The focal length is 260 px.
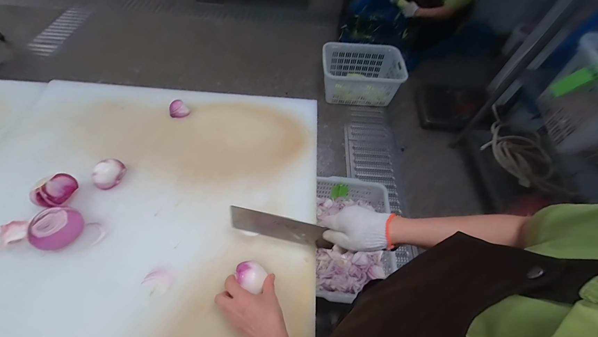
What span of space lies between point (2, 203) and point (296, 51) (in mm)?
1593

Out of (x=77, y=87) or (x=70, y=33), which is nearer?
(x=77, y=87)

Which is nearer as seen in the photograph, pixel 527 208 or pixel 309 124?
pixel 309 124

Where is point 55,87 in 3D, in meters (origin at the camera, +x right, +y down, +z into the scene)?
(-0.673, -0.224, 0.706)

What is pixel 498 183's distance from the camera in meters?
1.368

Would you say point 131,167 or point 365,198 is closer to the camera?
point 131,167

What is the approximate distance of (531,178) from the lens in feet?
4.459

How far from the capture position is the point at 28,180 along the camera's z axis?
0.570m

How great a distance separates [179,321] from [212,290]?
0.242 ft

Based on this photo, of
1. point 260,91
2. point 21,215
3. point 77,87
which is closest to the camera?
point 21,215

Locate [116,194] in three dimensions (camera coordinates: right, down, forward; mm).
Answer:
(-406, 58, 567)

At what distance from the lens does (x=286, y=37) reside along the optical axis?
69.40 inches

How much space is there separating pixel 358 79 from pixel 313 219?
134.8cm

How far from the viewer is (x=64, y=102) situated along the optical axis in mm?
680

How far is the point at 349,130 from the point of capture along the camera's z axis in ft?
5.706

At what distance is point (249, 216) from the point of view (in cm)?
47.4

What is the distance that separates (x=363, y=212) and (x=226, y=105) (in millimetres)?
499

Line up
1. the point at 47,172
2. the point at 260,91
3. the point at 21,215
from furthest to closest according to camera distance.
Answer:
the point at 260,91, the point at 47,172, the point at 21,215

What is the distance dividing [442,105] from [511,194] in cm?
68.5

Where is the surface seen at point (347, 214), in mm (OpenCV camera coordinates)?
(84, 80, 440)

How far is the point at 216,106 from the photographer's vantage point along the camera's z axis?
0.728 m

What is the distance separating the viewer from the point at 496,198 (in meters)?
1.341

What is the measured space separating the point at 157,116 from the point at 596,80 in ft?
4.388
